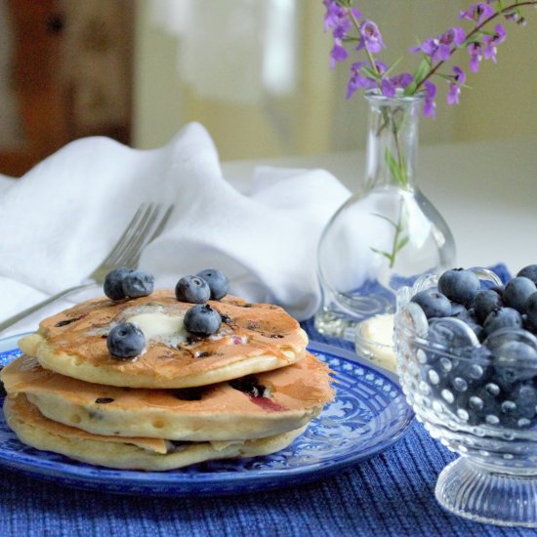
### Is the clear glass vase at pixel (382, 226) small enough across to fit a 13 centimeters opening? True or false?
True.

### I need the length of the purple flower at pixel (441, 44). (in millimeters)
27 millimeters.

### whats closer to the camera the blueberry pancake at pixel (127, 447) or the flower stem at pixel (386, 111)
The blueberry pancake.

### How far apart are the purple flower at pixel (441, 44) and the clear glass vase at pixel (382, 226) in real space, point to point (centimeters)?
10.6 centimeters.

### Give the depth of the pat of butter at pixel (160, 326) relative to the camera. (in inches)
27.2 inches.

